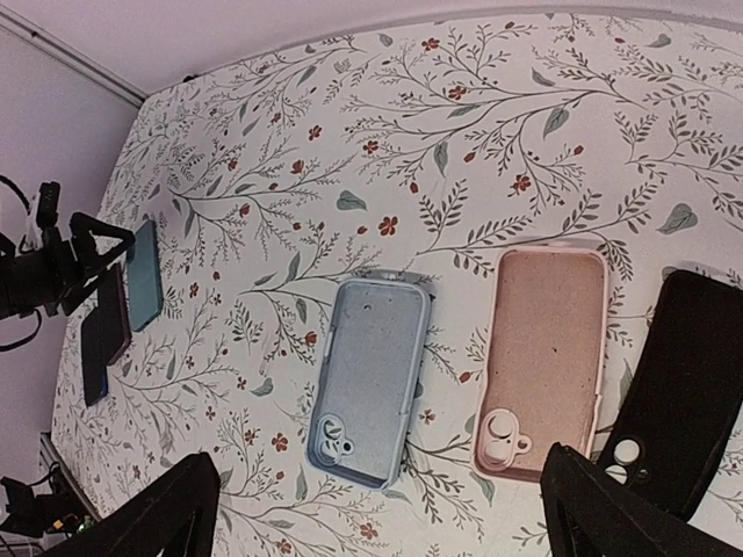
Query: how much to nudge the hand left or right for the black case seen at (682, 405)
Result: 18.4 cm to the right
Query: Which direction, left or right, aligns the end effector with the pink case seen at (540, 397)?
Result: right
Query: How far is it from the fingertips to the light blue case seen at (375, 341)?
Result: 19.4 cm
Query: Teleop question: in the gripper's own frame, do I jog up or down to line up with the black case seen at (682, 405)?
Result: down
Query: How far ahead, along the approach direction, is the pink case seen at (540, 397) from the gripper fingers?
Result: 10.8 cm
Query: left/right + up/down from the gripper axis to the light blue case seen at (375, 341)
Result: 0.1 cm to the right, then 7.8 cm down
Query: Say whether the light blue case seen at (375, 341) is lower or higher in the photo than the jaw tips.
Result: higher
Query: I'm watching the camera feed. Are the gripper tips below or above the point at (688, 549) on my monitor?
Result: above
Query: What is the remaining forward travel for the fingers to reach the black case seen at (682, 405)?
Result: 6.6 cm
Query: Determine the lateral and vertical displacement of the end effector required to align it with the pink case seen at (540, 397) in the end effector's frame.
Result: 10.3 cm to the right, then 7.6 cm down
